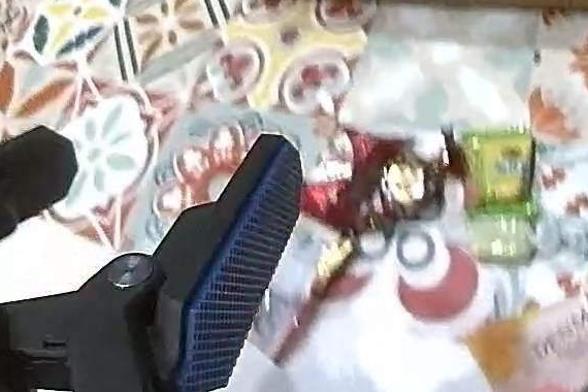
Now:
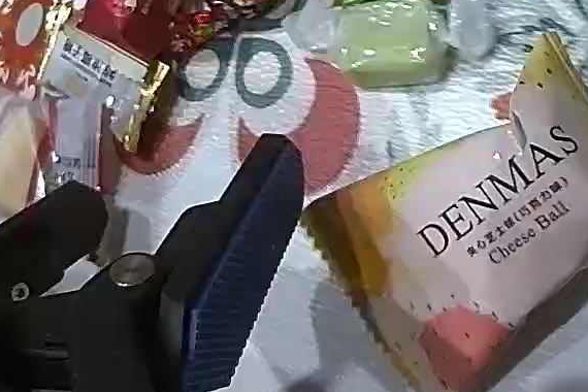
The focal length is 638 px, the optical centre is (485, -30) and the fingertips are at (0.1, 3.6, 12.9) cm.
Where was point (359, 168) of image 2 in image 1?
[479, 309]
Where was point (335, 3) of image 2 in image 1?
[464, 212]
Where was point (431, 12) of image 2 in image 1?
[526, 226]
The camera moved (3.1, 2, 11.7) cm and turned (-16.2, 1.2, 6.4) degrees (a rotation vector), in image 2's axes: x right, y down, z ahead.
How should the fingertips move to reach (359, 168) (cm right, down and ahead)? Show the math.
In image 1: (479, 309)
Lens distortion: significant, but it mostly cancels in the depth
With the camera's turn undone = (479, 309) rotated by (16.2, -1.2, -6.4) degrees = (491, 103)
Parallax in x = 491 - 359 = 132 px
Pixels from centre = 491 - 485 = 6 px
Depth = (focal length × move right - pixels from centre × move ahead) / parallax = (638 × 3.1 - 6 × 11.7) / 132 = (1977.8 - 70.2) / 132 = 1907.6 / 132 = 14.5 cm
Right of the camera ≈ -3.0 cm
Down from the camera ≈ 4.7 cm
From the fingertips = (right, down, depth) - fingertips = (-3.0, 4.7, 14.5) - (0.1, 3.6, 12.9) = (-3.1, 1.1, 1.6) cm
Between the fingers? maybe
